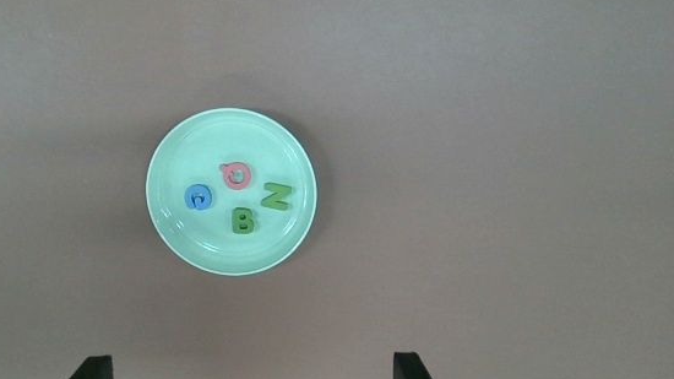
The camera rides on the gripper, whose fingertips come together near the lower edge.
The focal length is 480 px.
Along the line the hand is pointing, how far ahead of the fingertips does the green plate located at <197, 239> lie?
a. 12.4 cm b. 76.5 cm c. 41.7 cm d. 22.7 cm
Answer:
c
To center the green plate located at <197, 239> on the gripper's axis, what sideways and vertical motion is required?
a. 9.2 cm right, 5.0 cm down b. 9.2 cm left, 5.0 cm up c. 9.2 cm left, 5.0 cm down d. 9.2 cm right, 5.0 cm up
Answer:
c
